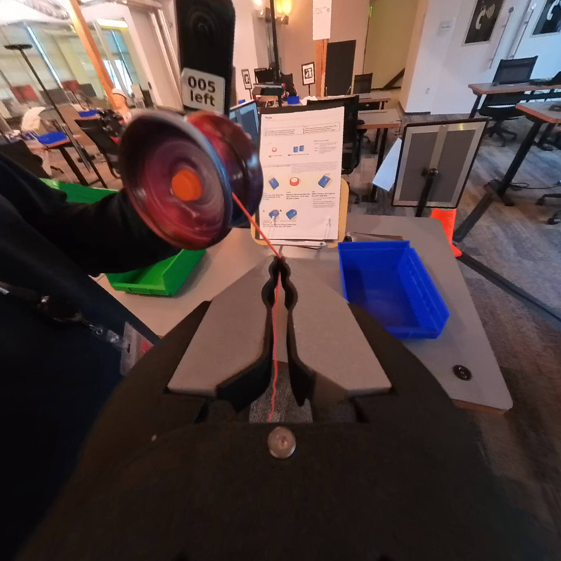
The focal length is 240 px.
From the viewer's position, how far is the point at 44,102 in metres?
4.547

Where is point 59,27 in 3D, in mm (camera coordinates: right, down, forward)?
(-4461, -5105, 4756)

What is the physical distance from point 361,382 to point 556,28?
26.517 ft

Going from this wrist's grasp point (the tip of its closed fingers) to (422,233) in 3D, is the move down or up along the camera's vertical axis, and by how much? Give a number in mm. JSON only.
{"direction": "up", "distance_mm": 164}

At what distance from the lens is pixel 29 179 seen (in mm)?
305

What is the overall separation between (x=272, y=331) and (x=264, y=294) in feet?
0.065

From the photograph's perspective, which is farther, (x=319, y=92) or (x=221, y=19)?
(x=319, y=92)

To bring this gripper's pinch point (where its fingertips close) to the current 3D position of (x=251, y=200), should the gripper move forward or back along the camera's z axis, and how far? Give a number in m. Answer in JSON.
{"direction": "back", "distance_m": 0.039}

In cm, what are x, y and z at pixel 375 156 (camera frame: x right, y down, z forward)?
(156.4, -204.7, 389.4)

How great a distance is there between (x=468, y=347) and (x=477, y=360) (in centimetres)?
3.3

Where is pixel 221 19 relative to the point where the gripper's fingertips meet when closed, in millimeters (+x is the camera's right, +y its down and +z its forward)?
(-45, -187, 28)

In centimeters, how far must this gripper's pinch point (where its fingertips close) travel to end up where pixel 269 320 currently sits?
6.9

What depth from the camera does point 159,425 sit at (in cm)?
5.6

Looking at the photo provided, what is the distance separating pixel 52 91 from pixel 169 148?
725.1 cm

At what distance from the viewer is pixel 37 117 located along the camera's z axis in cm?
355.9

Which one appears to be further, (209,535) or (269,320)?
(269,320)

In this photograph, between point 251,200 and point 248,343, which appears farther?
point 251,200

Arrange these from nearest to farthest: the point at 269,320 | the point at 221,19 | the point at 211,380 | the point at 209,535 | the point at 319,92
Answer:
the point at 209,535 < the point at 211,380 < the point at 269,320 < the point at 221,19 < the point at 319,92

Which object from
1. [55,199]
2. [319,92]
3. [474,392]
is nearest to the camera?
[55,199]

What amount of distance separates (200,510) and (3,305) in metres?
0.260

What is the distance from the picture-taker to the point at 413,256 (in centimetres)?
66.9

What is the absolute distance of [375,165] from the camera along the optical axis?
3606 mm

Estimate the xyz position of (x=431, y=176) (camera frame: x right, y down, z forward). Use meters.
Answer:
(0.589, -0.407, 0.916)

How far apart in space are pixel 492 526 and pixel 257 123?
1320mm

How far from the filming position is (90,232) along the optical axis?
0.336 meters

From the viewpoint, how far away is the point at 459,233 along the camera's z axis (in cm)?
211.3

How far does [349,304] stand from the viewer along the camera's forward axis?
0.095 meters
